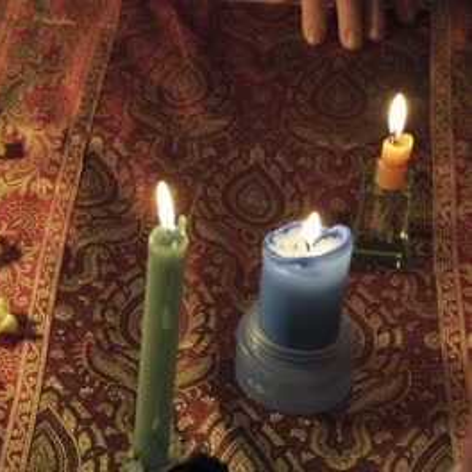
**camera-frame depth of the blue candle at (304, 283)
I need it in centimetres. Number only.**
95.6

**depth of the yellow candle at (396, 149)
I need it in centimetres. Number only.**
103.6

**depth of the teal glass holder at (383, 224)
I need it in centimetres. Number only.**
108.3

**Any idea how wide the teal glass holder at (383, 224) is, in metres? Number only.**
0.029

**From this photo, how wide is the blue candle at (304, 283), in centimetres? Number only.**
4.3

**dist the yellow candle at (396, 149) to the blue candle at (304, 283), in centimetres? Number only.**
12.5

